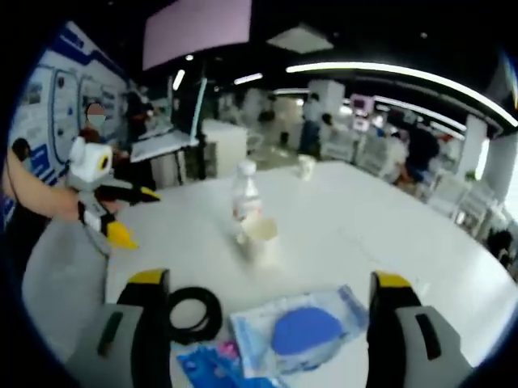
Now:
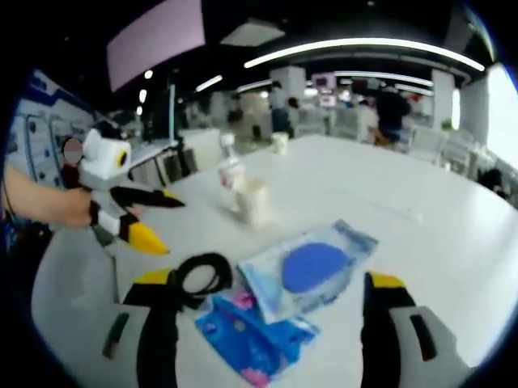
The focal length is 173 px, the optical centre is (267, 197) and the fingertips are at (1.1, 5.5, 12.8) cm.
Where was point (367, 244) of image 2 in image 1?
[364, 320]
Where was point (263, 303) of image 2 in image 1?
[246, 358]
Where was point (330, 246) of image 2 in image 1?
[328, 314]
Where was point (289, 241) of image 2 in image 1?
[289, 299]
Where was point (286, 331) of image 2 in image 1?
[262, 386]
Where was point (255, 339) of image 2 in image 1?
[231, 386]
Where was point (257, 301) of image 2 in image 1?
[241, 356]
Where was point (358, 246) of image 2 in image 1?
[356, 319]
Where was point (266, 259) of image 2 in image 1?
[260, 315]
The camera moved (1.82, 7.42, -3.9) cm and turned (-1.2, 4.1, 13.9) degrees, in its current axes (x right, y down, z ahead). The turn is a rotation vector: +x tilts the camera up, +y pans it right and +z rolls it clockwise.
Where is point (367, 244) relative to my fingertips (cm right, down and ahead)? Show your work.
In image 1: (364, 320)
Lens distortion: too large to triangulate
Depth by eye ~ 24.6 cm
Right of the camera ~ 16.7 cm
Down from the camera ~ 7.9 cm
Offset = (right, down, depth) - fingertips = (16.7, 7.9, 24.6) - (1.1, 5.5, 12.8) = (15.6, 2.4, 11.8) cm
Would the fingertips close on that exact spot? no
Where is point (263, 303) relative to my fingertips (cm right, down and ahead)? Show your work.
In image 1: (246, 358)
Lens distortion: too large to triangulate
Depth by eye ~ 18.5 cm
Right of the camera ~ -0.5 cm
Down from the camera ~ 13.2 cm
Offset = (right, down, depth) - fingertips = (-0.5, 13.2, 18.5) - (1.1, 5.5, 12.8) = (-1.6, 7.7, 5.7) cm
Would the fingertips close on that exact spot? no
